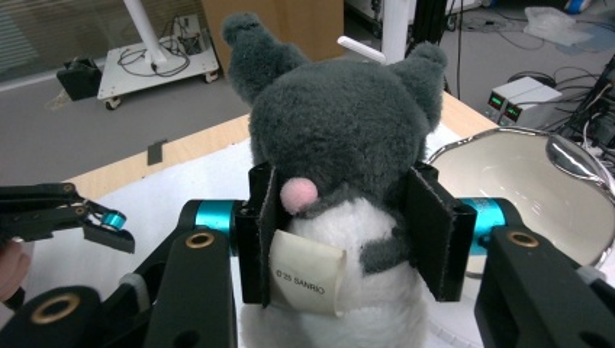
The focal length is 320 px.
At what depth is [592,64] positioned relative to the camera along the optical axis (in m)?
1.64

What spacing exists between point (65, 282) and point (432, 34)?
1.40 m

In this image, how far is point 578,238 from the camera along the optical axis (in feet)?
0.62

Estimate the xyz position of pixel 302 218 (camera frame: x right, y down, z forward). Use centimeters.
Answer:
(-0.1, 1.2, 8.2)

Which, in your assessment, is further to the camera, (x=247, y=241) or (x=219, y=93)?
(x=219, y=93)

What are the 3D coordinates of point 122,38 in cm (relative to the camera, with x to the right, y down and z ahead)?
(-130.9, -95.9, 222.0)

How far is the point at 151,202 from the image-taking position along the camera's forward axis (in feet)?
1.23

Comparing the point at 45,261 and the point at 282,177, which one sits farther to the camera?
the point at 45,261

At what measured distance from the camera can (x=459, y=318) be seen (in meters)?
0.24

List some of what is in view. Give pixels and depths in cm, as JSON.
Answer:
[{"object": "soft toy", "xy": [341, 145], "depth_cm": 7.9}, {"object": "white bowl", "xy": [530, 180], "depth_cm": 25.1}, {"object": "paper tag", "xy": [309, 274], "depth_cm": 7.2}]

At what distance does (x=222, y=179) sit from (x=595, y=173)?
0.34 meters

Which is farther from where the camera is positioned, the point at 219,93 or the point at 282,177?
the point at 219,93

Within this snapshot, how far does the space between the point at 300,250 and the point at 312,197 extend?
0.046 feet

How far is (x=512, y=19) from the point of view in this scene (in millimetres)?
2102

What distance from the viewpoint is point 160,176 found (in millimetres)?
406

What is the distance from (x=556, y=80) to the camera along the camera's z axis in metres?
1.58

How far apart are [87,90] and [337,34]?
1514mm

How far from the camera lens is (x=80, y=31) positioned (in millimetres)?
2092
